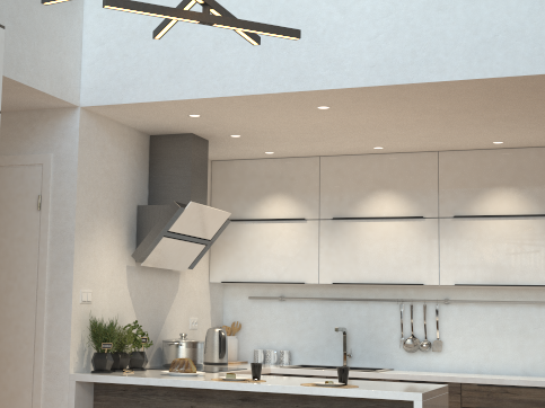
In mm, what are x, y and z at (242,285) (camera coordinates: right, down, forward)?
(-244, 643, 7908)

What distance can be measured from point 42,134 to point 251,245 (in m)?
2.22

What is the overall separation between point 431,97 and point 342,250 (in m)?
2.09

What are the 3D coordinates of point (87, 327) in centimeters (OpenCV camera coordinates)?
(-109, 73, 584)

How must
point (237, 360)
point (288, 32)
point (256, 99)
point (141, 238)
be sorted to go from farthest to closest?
point (237, 360) → point (141, 238) → point (256, 99) → point (288, 32)

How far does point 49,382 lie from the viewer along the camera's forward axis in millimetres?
5662

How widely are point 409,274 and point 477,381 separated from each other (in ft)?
2.97

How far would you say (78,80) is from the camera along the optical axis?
5793 mm

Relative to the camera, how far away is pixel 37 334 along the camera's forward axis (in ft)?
18.7

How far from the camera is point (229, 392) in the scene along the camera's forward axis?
5.55m

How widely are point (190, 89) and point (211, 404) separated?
1.76 metres

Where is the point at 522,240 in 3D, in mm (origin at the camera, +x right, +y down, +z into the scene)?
(1678, 245, 6973)

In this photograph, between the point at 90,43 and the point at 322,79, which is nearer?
the point at 322,79

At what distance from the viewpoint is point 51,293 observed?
572cm

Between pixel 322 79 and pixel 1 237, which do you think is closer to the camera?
pixel 322 79

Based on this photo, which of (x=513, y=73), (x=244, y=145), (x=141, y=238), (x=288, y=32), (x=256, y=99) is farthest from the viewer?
(x=244, y=145)

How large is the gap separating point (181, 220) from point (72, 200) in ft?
2.87

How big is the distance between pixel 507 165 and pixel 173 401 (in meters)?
2.93

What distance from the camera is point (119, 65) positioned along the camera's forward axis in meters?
5.75

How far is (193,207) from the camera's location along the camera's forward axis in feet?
21.0

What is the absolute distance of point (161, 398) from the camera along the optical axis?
18.6 ft

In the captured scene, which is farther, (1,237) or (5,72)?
(1,237)

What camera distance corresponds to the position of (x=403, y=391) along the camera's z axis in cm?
506
